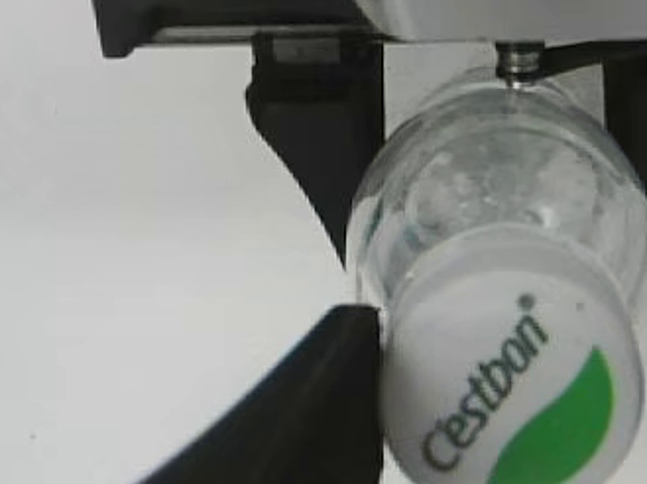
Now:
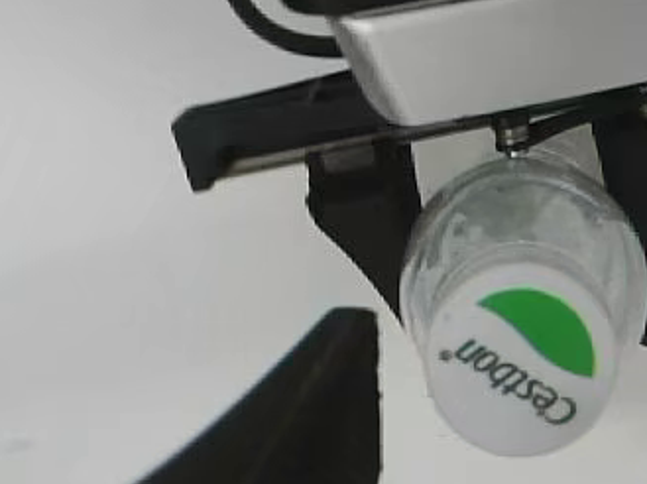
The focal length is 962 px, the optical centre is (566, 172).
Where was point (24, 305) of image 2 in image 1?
out of view
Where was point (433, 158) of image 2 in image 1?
[407, 65]
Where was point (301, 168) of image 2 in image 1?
[245, 50]
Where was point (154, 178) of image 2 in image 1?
[63, 27]
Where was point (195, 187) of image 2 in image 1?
[107, 52]
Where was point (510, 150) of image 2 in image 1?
[512, 79]
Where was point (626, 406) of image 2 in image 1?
hidden
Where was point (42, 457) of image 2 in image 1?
out of view
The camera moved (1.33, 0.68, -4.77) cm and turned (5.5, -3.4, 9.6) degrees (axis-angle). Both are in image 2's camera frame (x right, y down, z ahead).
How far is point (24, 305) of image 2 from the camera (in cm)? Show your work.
In image 1: out of view, so can't triangulate
Depth by eye ≈ 32.5 cm
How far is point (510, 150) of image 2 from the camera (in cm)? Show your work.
In image 1: (512, 79)
Lens distortion: small
With the camera's turn undone = (512, 79) rotated by (-5.5, 3.4, -9.6) degrees = (562, 177)
Shift in x = 562 - 510 = 52 px
Pixels from centre = 562 - 566 = -4 px
Depth = (focal length × move right - pixels from centre × move ahead) / shift = (962 × 1.33 - (-4) × (-4.77)) / 52 = (1279.46 - 19.08) / 52 = 1260.38 / 52 = 24.2 cm
